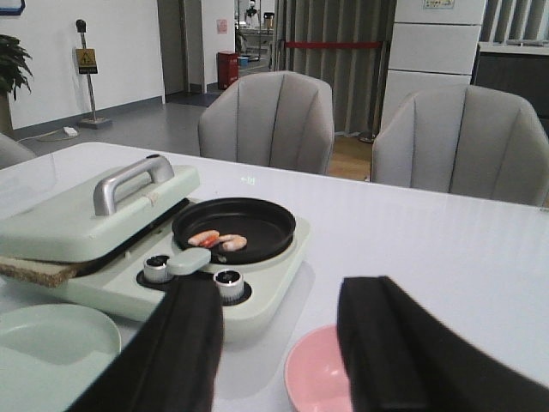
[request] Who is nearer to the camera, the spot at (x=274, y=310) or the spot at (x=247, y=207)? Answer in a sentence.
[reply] The closer one is the spot at (x=274, y=310).
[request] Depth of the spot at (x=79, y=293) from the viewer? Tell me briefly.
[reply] About 0.471 m from the camera.
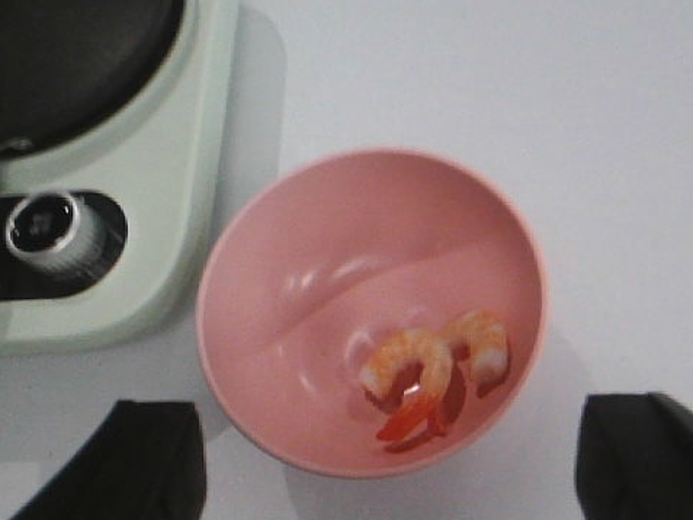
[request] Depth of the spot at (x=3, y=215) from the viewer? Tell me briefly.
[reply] About 0.317 m from the camera.
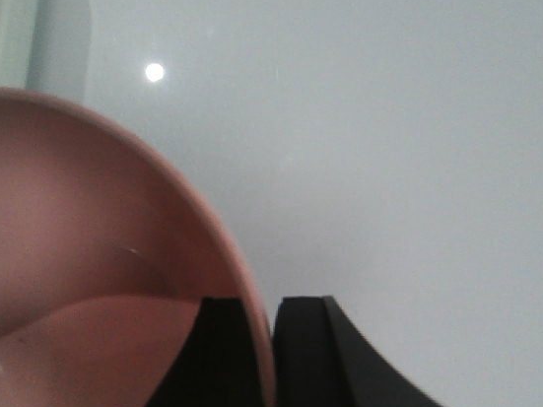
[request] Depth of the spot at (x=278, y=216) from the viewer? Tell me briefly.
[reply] About 0.273 m from the camera.
